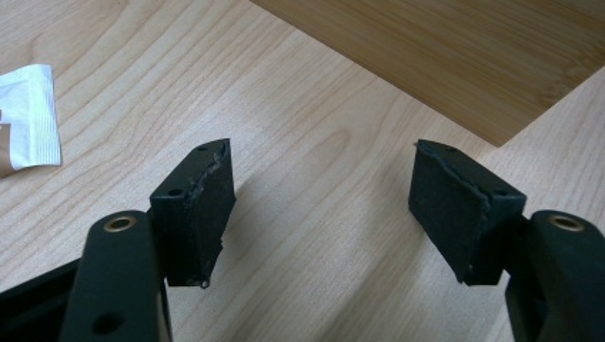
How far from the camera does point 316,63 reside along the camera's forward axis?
0.423ft

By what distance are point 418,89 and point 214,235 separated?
0.091 m

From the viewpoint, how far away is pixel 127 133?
0.115m

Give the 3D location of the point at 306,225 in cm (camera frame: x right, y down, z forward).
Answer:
(0.1, 1.8, 10.2)

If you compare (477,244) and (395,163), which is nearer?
(477,244)

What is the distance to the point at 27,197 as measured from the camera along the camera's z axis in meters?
0.104

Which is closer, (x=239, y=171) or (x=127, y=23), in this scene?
(x=239, y=171)

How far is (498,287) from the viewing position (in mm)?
94

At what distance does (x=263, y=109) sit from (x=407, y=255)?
0.074 metres

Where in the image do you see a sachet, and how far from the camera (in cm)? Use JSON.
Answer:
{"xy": [27, 114], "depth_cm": 11.4}

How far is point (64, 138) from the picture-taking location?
0.373 ft

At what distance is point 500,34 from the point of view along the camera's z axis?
0.279 ft

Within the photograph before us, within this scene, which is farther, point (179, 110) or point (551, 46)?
point (179, 110)

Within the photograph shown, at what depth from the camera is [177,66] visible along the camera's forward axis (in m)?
0.128

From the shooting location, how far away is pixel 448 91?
0.110 metres

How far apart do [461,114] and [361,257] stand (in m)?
0.064

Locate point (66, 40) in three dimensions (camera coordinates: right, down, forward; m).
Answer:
(-0.102, -0.057, 0.133)

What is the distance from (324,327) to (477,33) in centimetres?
9.6
